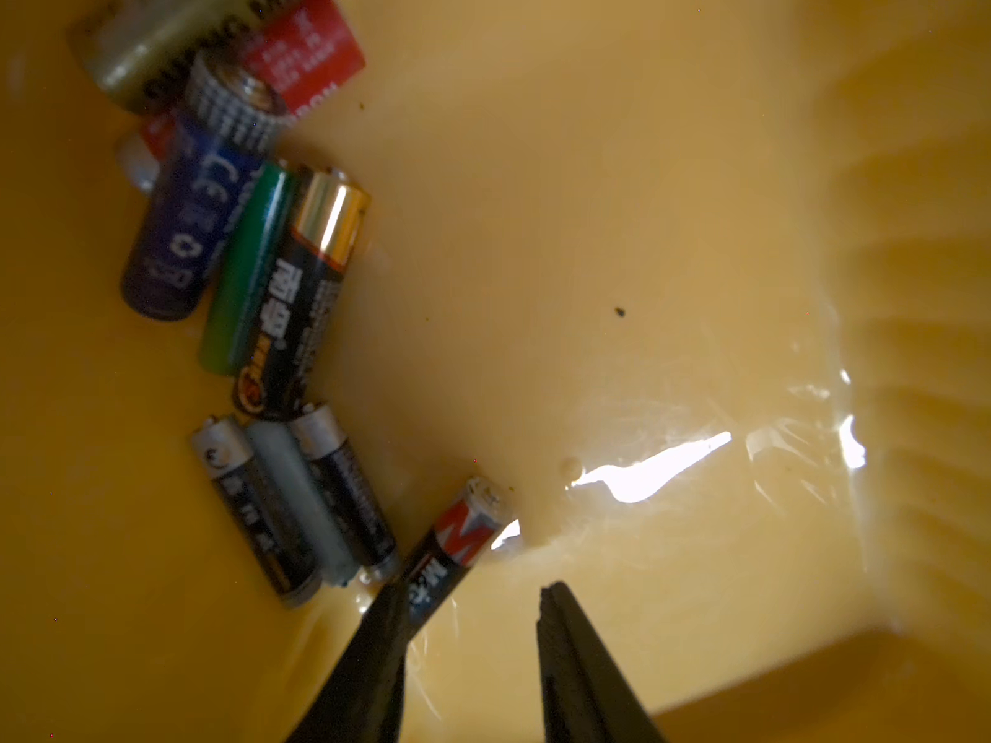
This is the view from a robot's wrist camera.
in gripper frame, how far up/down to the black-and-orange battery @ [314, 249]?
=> Move 7.0 centimeters up.
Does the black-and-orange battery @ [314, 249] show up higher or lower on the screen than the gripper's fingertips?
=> The black-and-orange battery @ [314, 249] is higher in the photo.
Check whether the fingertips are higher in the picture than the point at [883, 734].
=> Yes.
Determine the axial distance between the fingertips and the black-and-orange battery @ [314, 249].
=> 1.9 centimeters more.
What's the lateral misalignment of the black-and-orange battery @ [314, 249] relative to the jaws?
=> Just about 3.1 centimeters to the left.
